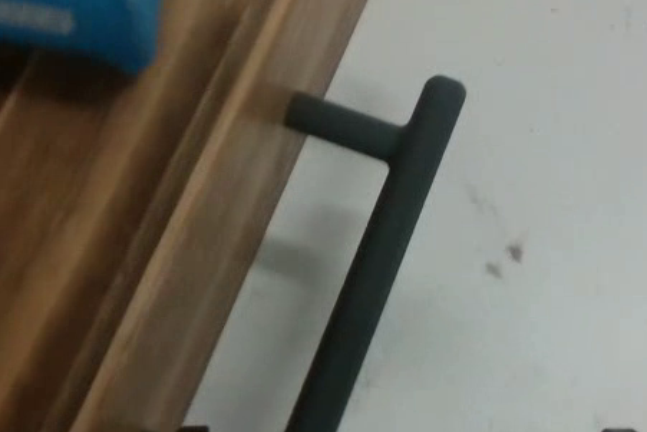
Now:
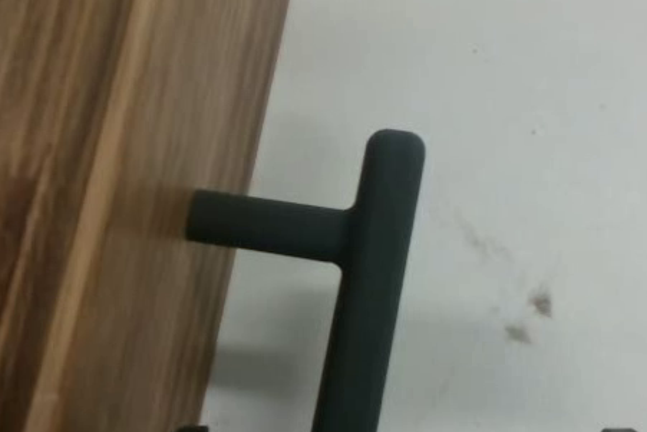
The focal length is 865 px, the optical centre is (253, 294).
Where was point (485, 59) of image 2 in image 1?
[507, 73]
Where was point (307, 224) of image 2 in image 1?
[374, 128]
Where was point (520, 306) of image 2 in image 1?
[499, 250]
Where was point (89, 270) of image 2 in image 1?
[248, 91]
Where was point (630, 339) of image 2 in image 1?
[575, 289]
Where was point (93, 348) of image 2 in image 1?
[234, 148]
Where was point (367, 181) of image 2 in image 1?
[423, 107]
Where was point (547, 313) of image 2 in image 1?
[517, 260]
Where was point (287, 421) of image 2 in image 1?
[308, 300]
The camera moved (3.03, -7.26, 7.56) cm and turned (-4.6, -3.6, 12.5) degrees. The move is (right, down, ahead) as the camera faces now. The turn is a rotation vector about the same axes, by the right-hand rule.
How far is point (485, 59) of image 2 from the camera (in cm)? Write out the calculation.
In image 1: (507, 73)
Lens distortion: small
With the camera's turn undone = (507, 73) rotated by (4.6, 3.6, -12.5) degrees = (510, -66)
Shift in y = -66 - 59 = -125 px
Pixels from centre = -66 - 294 = -360 px
Depth = (focal length * move down - pixels from centre * move ahead) / shift = (865 * (-7.26) - (-360) * 7.56) / (-125) = (-6279.9 - (-2721.6)) / (-125) = -3558.3 / (-125) = 28.5 cm
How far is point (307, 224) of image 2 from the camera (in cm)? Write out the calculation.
In image 1: (374, 128)
Lens distortion: small
With the camera's turn undone = (374, 128) rotated by (4.6, 3.6, -12.5) degrees = (385, 24)
Shift in y = 24 - 224 = -200 px
Pixels from centre = 24 - 294 = -270 px
Depth = (focal length * move down - pixels from centre * move ahead) / shift = (865 * (-7.26) - (-270) * 7.56) / (-200) = (-6279.9 - (-2041.2)) / (-200) = -4238.7 / (-200) = 21.2 cm
